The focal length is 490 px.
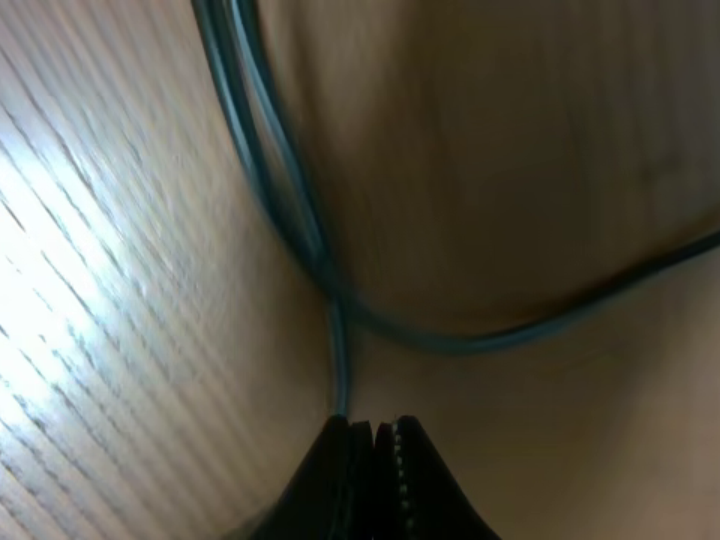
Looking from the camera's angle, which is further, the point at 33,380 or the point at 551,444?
the point at 551,444

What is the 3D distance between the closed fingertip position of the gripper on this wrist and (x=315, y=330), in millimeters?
37

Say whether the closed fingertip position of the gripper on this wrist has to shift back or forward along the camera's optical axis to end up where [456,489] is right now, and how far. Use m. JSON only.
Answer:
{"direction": "back", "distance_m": 0.031}

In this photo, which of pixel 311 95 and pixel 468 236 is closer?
pixel 311 95

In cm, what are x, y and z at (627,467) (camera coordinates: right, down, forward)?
(10.0, 7.3, 17.7)

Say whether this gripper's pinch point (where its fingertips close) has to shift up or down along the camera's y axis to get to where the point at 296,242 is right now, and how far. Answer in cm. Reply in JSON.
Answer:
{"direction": "up", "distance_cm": 4.0}

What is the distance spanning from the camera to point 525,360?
0.15 metres

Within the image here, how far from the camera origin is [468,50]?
0.360 feet

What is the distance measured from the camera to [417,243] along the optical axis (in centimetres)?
12.4

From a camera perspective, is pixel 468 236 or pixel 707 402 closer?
pixel 468 236

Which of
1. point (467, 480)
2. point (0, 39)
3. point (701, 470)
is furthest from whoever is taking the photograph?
point (701, 470)

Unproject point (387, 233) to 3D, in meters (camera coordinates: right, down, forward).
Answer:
(0.007, -0.009, 0.120)

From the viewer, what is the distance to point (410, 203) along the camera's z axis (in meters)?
0.12

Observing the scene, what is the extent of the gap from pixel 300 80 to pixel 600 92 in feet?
0.25

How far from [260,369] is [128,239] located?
0.04 metres

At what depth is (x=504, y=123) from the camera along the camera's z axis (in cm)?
11.8

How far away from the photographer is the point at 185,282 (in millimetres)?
113

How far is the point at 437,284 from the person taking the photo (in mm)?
129

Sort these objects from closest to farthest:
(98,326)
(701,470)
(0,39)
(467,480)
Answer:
(0,39), (98,326), (467,480), (701,470)

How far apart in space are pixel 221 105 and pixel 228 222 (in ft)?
0.08

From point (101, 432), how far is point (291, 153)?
0.270ft

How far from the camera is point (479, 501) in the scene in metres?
0.16

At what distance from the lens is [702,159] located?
136mm

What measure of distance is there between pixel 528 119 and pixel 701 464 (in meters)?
0.16

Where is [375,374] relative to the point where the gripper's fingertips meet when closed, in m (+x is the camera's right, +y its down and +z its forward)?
(0.003, -0.005, 0.039)

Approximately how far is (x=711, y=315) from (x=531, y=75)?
109 millimetres

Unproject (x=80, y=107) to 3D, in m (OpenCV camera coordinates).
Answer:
(-0.054, -0.032, 0.095)
